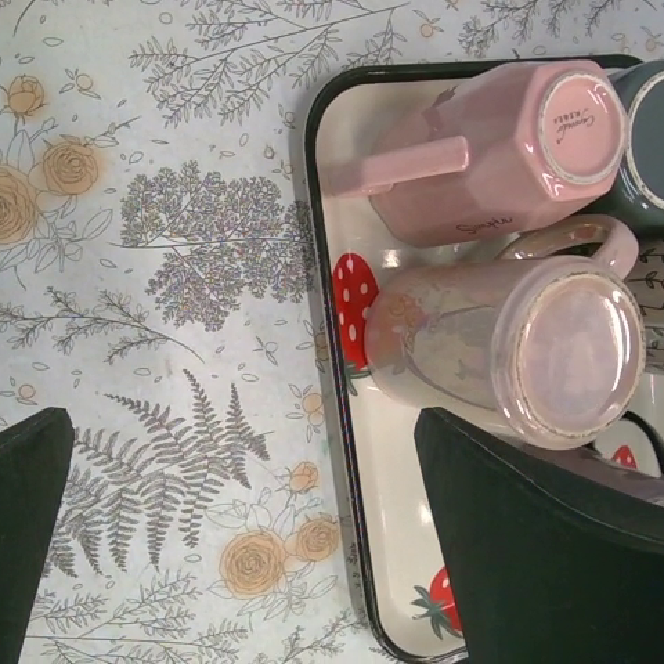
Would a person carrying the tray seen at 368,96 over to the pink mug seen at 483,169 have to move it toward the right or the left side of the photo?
right
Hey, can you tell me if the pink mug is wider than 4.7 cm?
yes
